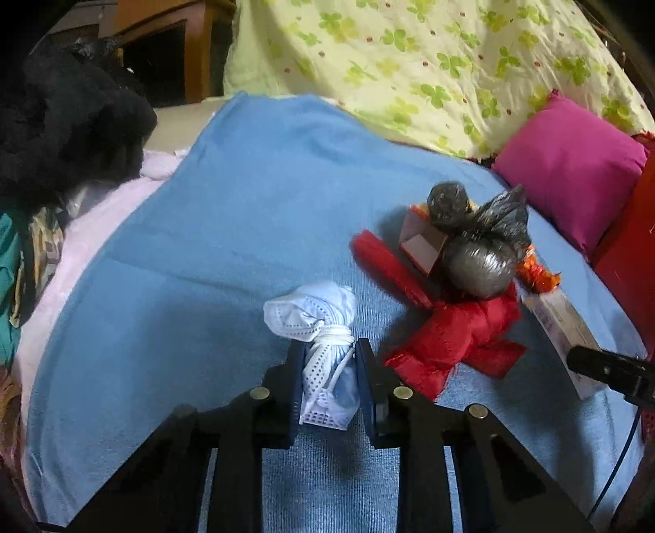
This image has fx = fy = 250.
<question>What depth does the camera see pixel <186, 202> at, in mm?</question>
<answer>257 millimetres</answer>
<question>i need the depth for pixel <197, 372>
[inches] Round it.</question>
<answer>5 inches</answer>
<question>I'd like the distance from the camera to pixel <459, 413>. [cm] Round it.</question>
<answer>7 centimetres</answer>
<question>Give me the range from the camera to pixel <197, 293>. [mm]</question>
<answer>168 millimetres</answer>
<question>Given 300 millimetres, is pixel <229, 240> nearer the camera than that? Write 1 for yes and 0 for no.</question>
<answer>1</answer>
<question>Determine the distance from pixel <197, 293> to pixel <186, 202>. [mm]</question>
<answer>154 millimetres</answer>
